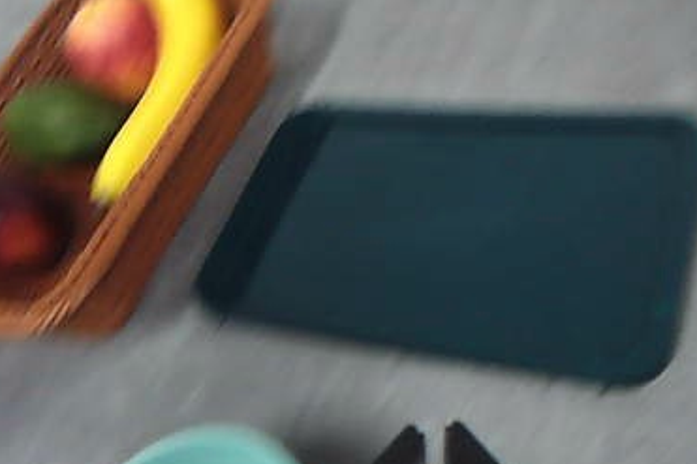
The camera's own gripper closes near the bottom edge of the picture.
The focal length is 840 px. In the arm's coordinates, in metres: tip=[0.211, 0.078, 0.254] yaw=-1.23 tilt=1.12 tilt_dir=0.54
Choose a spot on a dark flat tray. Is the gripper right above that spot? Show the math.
Dark flat tray: pixel (472, 233)
Spot straight below the gripper: below the picture
Offset right in the picture ≈ -0.059 m
Offset up in the picture ≈ 0.238 m
Picture right, in the arm's axes = (cos(yaw), sin(yaw)) = (cos(-1.23), sin(-1.23)) = (0.334, -0.942)
Picture up, in the arm's axes = (-sin(yaw), cos(yaw)) = (0.942, 0.334)
Move = offset right × picture right + offset up × picture up = -0.059 × (0.334, -0.942) + 0.238 × (0.942, 0.334) = (0.204, 0.135) m
New position = tip + move = (0.211, 0.078) + (0.204, 0.135) = (0.415, 0.213) m
Length of the move = √(0.204² + 0.135²) = 0.245 m
Lined up (within 0.02 m)? 0.245 ≥ 0.02, so no
